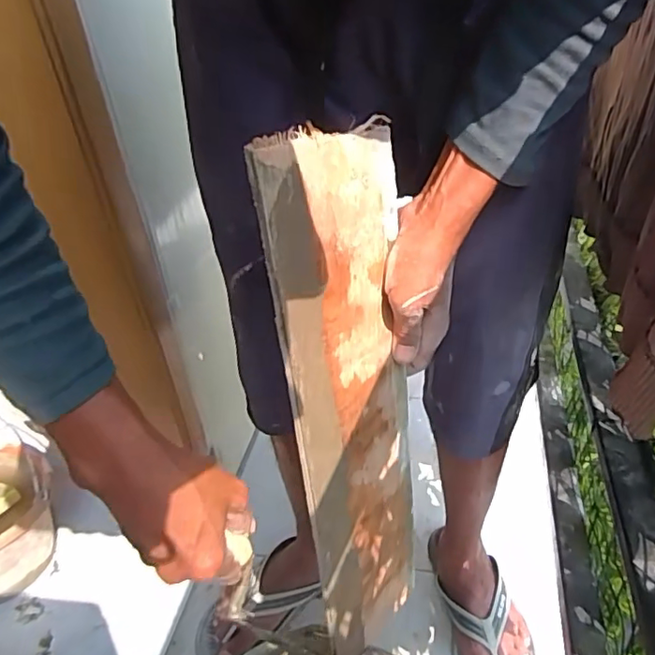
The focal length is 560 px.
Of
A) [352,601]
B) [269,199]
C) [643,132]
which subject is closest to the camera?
[269,199]

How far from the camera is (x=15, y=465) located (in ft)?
3.085

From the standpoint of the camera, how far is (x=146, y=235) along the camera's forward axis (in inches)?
26.99

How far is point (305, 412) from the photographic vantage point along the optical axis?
39.2cm

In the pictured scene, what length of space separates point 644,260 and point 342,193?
0.231 metres

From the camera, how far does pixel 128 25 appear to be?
0.634m

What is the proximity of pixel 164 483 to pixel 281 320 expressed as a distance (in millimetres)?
128

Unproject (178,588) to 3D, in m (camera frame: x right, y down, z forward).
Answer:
(-0.216, 0.398, 0.859)

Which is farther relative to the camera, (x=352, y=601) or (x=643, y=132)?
(x=352, y=601)

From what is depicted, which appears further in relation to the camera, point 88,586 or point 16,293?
point 88,586

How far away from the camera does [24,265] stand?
34.8 centimetres

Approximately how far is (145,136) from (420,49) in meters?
0.352

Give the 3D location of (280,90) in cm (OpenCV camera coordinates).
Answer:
(-3.1, -18.7, 47.5)

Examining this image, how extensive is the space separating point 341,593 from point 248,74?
1.445ft

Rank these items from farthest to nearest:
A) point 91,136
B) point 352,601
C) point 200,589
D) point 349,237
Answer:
1. point 200,589
2. point 91,136
3. point 352,601
4. point 349,237

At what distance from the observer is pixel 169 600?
85.0cm

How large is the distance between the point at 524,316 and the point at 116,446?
386 mm

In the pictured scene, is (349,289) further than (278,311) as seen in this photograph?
Yes

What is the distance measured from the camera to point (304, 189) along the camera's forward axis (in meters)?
0.352

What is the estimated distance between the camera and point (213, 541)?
386 millimetres

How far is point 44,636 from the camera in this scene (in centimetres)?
82.9

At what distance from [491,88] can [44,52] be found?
39.2cm

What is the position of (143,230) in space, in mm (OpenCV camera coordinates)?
(-196, -104, 679)
